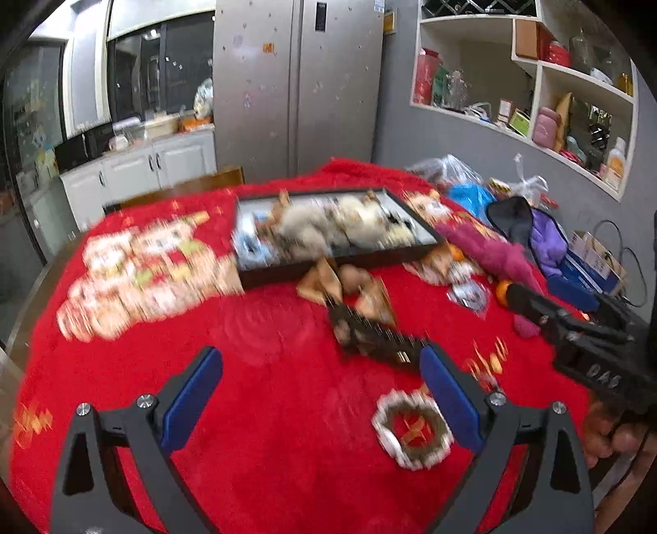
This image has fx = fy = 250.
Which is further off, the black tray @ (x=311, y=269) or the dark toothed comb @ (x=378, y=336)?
black tray

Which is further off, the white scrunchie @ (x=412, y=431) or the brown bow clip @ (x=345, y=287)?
brown bow clip

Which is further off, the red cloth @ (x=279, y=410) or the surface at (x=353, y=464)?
red cloth @ (x=279, y=410)

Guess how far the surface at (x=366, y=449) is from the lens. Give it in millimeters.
172

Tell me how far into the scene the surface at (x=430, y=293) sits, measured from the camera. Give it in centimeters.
32.1

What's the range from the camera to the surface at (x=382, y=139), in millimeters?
1311

